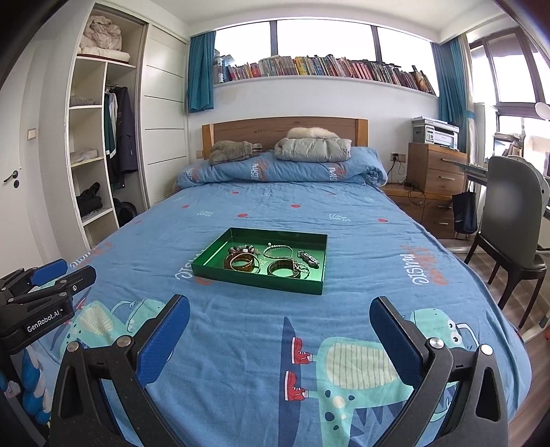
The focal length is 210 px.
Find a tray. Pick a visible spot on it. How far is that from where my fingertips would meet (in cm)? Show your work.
Where the fingertips would meet: at (281, 293), depth ≈ 12.9 cm
Tray: at (310, 244), depth ≈ 60.0 cm
Ahead = object depth - fingertip depth = 60.0 - 12.9 = 47.1 cm
Right of the fingertips ≈ 8.5 cm
Down from the fingertips ≈ -0.9 cm
Straight-line distance = √(ahead² + right² + down²) = √(47.1² + 8.5² + (-0.9)²) = 47.9 cm
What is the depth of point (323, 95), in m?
1.628
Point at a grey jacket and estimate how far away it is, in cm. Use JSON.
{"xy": [302, 149], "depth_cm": 138.3}
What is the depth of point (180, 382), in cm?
23.5
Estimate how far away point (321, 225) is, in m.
0.745
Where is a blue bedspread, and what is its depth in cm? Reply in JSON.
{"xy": [226, 384], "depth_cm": 24.1}
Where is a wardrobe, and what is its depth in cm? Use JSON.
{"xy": [147, 84], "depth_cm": 115.7}
